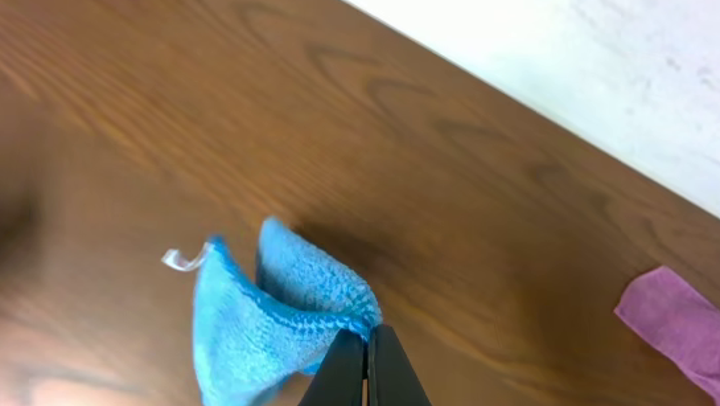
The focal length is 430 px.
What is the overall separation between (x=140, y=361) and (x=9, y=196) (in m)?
0.219

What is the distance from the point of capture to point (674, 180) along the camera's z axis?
1.927 feet

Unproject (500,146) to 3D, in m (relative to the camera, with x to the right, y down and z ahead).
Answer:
(0.185, -0.075, 0.563)

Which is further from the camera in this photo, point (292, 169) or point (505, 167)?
point (505, 167)

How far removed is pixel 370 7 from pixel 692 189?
0.515m

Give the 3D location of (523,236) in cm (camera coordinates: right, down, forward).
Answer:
(20.0, 4.0, 52.1)

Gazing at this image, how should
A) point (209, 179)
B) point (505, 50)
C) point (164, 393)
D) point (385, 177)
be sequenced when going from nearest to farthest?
point (164, 393) → point (209, 179) → point (385, 177) → point (505, 50)

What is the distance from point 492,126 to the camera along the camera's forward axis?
0.573 metres

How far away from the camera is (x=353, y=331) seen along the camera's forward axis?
8.9 cm

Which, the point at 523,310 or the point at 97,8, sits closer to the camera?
the point at 523,310

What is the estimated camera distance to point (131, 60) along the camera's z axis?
1.690 ft

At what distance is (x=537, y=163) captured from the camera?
564 mm

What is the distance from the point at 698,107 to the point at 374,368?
1.972 ft

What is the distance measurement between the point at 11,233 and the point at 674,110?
2.457ft

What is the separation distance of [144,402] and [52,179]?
250 millimetres

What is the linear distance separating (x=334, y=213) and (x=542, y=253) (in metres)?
0.256

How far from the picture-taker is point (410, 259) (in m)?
0.485

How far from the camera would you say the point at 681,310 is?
1.593ft

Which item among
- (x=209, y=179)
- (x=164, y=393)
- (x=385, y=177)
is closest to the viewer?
(x=164, y=393)

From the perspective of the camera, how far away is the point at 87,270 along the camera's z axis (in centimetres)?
42.3

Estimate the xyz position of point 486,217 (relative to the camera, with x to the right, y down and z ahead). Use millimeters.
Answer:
(155, 18, 521)

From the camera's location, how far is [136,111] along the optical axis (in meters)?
0.493

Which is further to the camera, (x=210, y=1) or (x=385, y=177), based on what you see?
(x=210, y=1)
